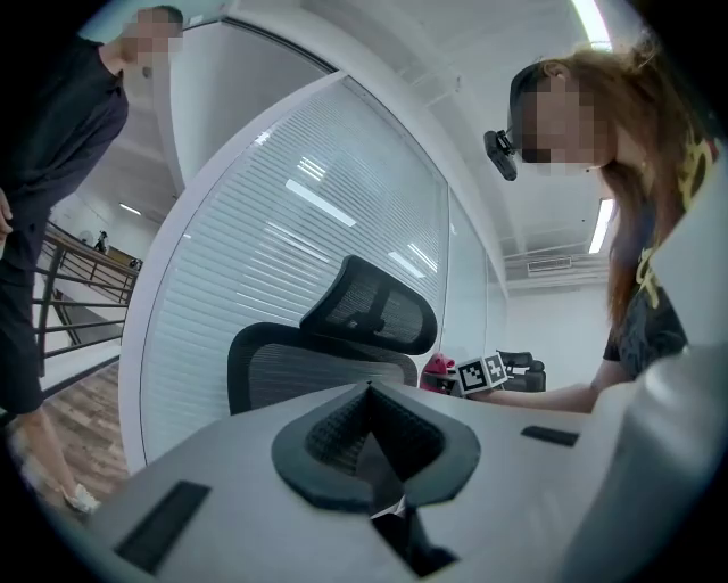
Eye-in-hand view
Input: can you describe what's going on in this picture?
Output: it's a fisheye view of an office-like space with a glass partition, blinds and a black mesh chair. a person with long hair and a head-mounted device is on the right, and someone in dark clothes stands on the left near a railing.
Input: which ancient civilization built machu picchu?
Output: the inca
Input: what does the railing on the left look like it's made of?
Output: dark metal bars
Input: Depth comparison between the chair seen at [330, 352] and pixel [328, 173]: which is farther?
Output: Pixel [328, 173].
Input: Give me the depth of the point seen at [439, 369]. In inches, please.
Output: About 15.7 inches.
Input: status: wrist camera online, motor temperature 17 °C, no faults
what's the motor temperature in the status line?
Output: 17 °c
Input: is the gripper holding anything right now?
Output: no, it doesn't look like it's holding anything.
